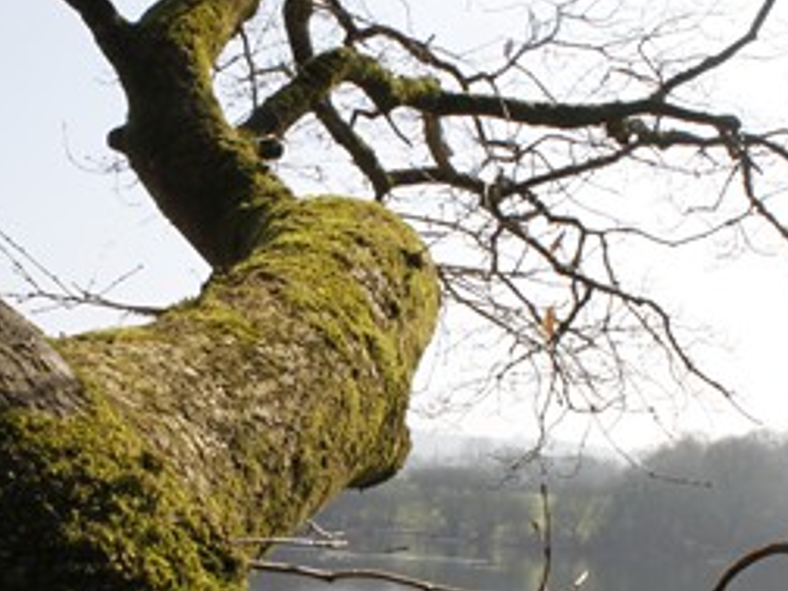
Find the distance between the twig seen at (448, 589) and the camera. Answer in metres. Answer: 2.43
